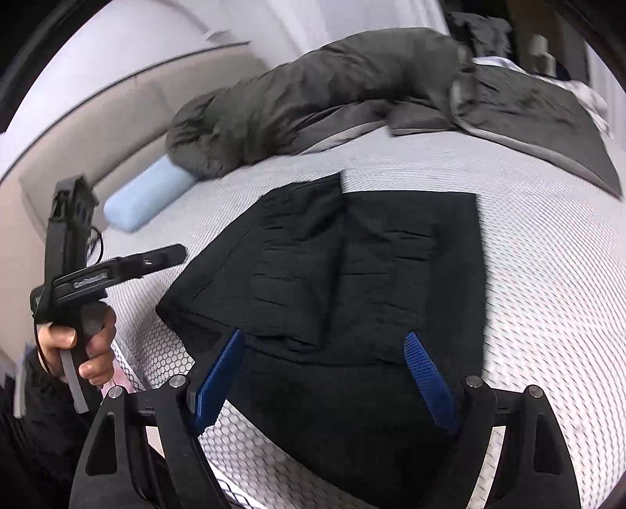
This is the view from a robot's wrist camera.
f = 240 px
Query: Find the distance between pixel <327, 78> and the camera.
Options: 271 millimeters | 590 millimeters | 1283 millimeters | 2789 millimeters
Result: 590 millimeters
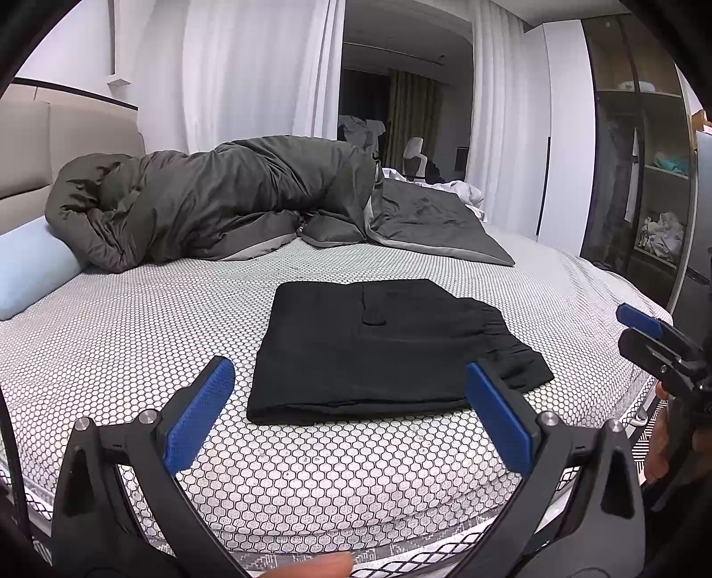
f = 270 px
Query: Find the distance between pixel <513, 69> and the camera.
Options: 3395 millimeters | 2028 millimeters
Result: 2028 millimeters
